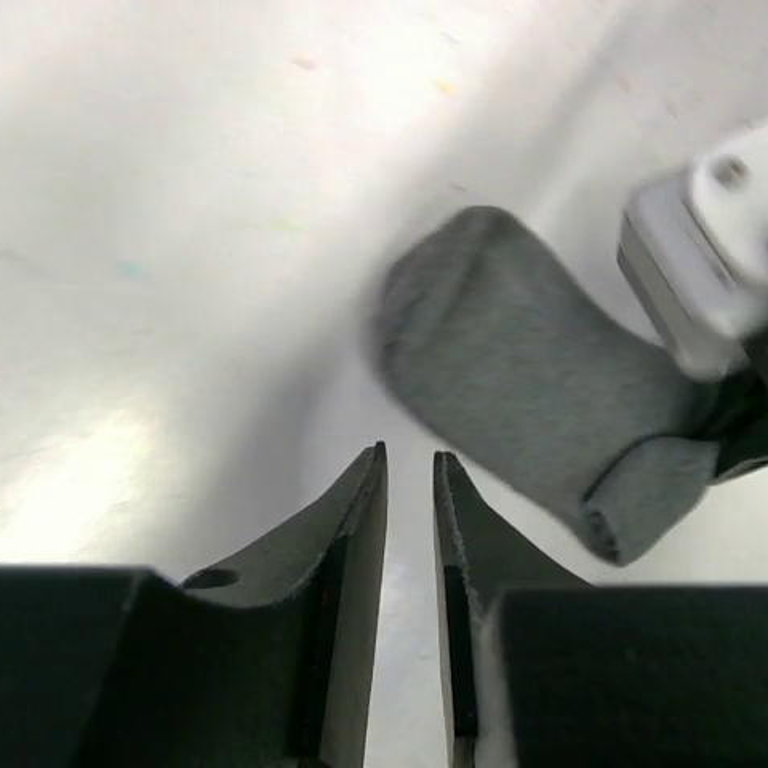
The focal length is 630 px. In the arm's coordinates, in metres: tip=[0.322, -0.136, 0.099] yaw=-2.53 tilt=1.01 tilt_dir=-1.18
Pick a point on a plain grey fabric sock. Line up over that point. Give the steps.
Plain grey fabric sock: pixel (495, 351)
Going straight down, the gripper lands at: (342, 456)
Offset right in the picture ≈ 0.062 m
Offset up in the picture ≈ 0.043 m
Picture right, in the arm's axes = (cos(yaw), sin(yaw)) = (cos(-2.53), sin(-2.53)) = (-0.819, -0.574)
Picture up, in the arm's axes = (-sin(yaw), cos(yaw)) = (0.574, -0.819)
Move = offset right × picture right + offset up × picture up = 0.062 × (-0.819, -0.574) + 0.043 × (0.574, -0.819) = (-0.026, -0.071) m
Goal = tip + move = (0.322, -0.136) + (-0.026, -0.071) = (0.296, -0.207) m
Distance to move = √((-0.026)² + (-0.071)²) = 0.076 m
Lined up before moving (within 0.02 m)? 0.076 ≥ 0.02, so no
